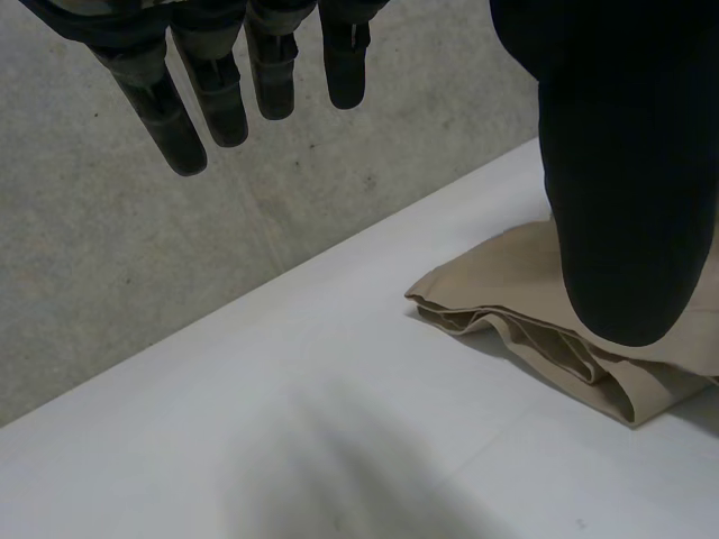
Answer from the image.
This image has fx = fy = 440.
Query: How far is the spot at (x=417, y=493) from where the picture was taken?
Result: Looks like 29.2 cm.
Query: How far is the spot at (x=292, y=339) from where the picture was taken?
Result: Looks like 51.9 cm.
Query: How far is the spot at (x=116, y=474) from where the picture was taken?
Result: Looks like 40.3 cm.
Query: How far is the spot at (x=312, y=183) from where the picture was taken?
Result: Looks like 73.1 cm.
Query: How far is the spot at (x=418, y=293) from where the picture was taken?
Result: Looks like 46.7 cm.
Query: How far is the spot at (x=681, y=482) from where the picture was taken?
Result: Looks like 24.5 cm.
